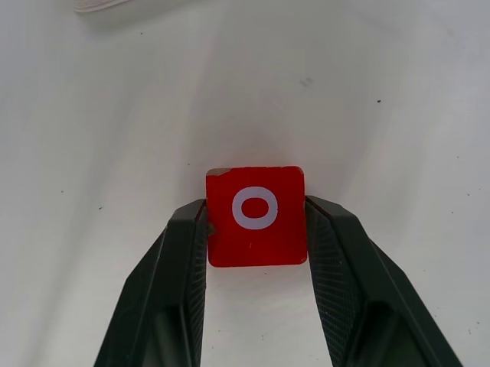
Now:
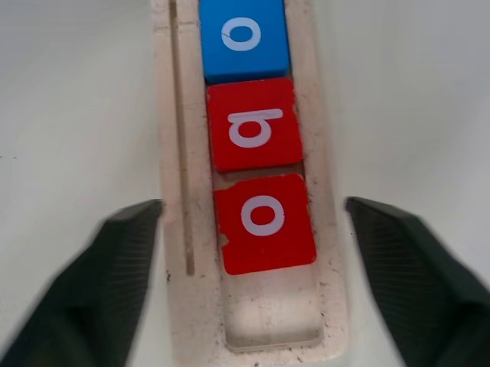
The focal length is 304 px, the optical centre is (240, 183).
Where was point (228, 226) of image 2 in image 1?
moved
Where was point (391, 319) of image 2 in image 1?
on the gripper
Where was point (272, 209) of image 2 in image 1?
moved
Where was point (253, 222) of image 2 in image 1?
moved
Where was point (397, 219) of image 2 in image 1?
on the gripper
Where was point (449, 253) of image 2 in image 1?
on the gripper
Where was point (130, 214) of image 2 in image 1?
on the gripper
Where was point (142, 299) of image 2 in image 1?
on the gripper
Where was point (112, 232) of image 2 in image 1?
on the gripper
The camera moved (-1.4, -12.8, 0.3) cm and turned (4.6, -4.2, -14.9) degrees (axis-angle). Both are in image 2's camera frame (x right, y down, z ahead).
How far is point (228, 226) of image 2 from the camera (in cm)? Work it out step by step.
Match in image 1: it moved, so can't triangulate
Depth ≈ 10.0 cm
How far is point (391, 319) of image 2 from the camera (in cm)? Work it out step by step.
Match in image 1: it moves with the camera, so can't triangulate
Depth ≈ 7.5 cm
